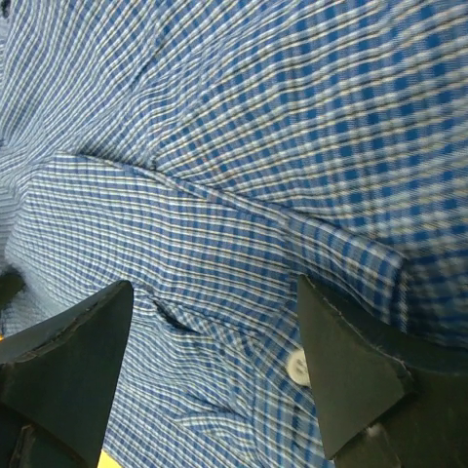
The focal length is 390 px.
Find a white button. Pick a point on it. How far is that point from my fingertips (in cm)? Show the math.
Where the fingertips would meet: pixel (214, 286), depth: about 14.9 cm
White button: pixel (297, 366), depth: about 15.0 cm
Forward = object depth - fingertip depth = 15.0 - 14.9 = 0.1 cm
Right of the fingertips: about 3.2 cm
Down from the fingertips: about 3.1 cm
Straight-line distance = sqrt(forward^2 + right^2 + down^2) = sqrt(0.1^2 + 3.2^2 + 3.1^2) = 4.5 cm
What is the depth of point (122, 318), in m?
0.133
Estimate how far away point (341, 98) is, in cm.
12.4
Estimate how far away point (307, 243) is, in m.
0.143
